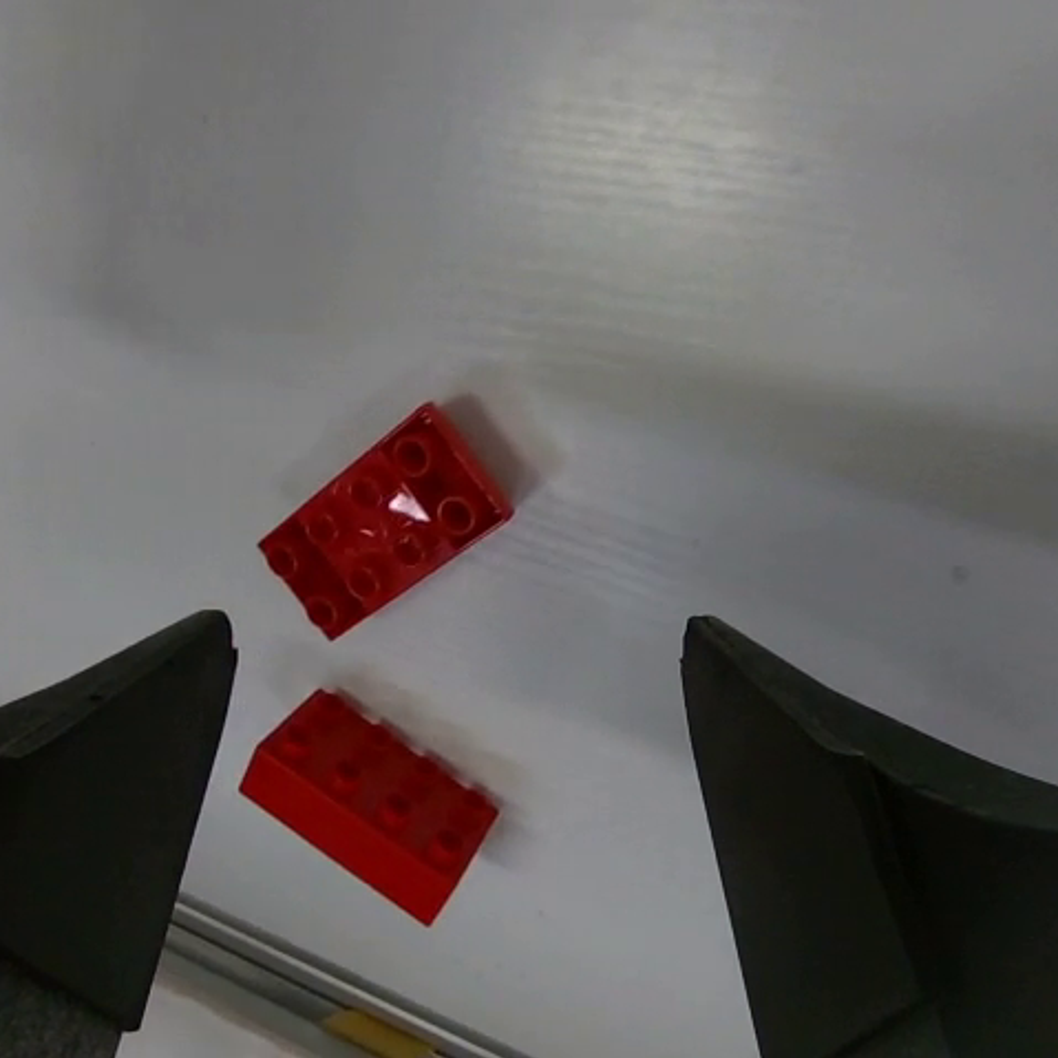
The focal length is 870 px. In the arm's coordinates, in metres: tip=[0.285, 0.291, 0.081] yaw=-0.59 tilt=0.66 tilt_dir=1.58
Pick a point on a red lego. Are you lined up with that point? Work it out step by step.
Red lego: at (383, 807)
Going straight down, the gripper lands at: (574, 522)
Error right in the picture ≈ -0.041 m
Error up in the picture ≈ -0.076 m
Picture right, in the arm's axes = (cos(yaw), sin(yaw)) = (cos(-0.59), sin(-0.59)) = (0.831, -0.556)
Picture up, in the arm's axes = (-sin(yaw), cos(yaw)) = (0.556, 0.831)
Move = error right × picture right + error up × picture up = -0.041 × (0.831, -0.556) + (-0.076) × (0.556, 0.831) = (-0.076, -0.040) m
Goal = tip + move = (0.285, 0.291) + (-0.076, -0.040) = (0.209, 0.251) m
Distance to move = √((-0.076)² + (-0.040)²) = 0.086 m
Lined up (within 0.02 m)? 0.086 ≥ 0.02, so no
